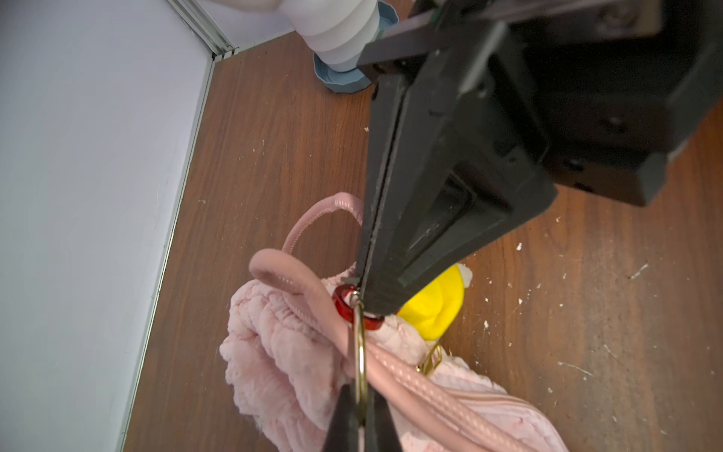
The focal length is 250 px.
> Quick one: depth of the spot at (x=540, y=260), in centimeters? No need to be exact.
24 cm
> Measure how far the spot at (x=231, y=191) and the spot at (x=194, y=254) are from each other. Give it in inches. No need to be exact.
5 in
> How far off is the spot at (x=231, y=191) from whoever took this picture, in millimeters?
437 mm
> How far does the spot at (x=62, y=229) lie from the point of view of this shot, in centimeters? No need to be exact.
36 cm
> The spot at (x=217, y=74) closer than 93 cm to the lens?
yes
